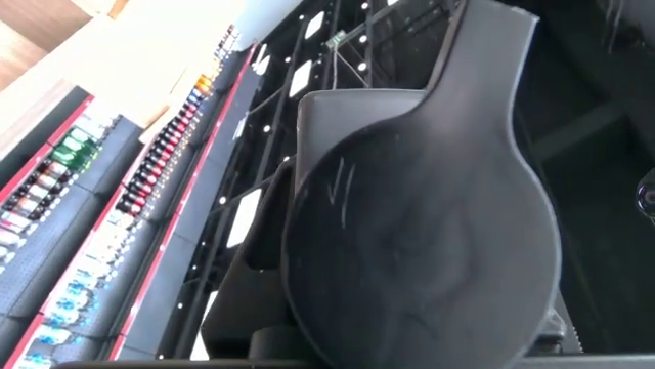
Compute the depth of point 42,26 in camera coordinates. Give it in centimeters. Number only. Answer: 56.8
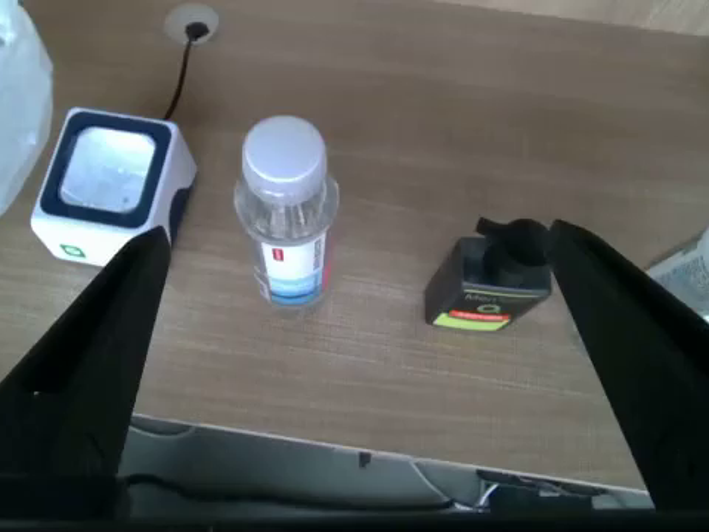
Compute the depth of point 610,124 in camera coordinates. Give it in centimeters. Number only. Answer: 50.3
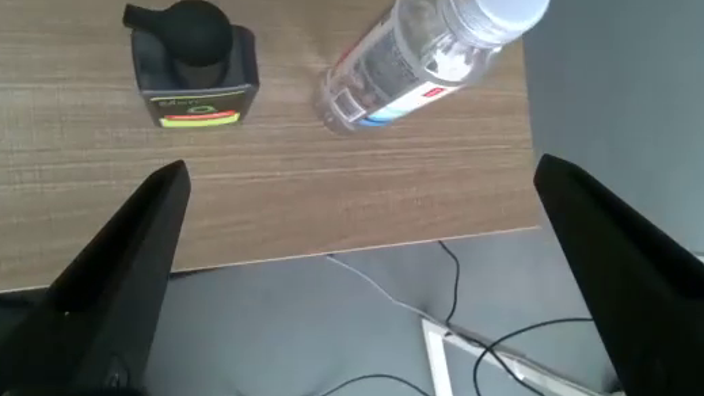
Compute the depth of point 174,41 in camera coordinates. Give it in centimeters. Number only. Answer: 18.5
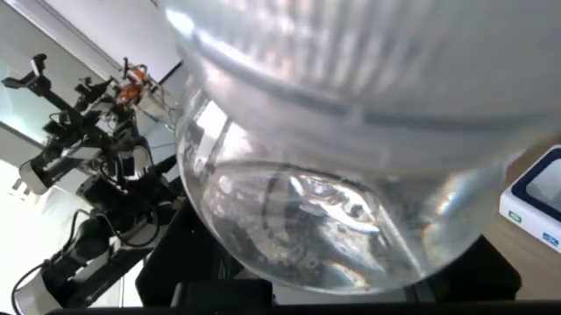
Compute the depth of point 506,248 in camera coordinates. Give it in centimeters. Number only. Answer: 43.8
